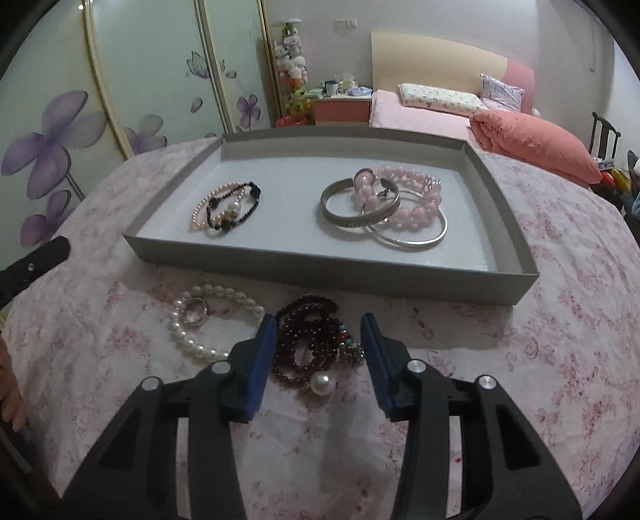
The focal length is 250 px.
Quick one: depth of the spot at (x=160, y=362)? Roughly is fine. 5 in
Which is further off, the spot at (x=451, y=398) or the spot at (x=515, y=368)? The spot at (x=515, y=368)
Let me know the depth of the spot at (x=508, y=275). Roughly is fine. 4 in
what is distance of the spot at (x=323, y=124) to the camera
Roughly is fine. 69 in
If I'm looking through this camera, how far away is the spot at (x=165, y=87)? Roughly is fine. 31 in
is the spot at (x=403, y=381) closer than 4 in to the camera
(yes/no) Yes
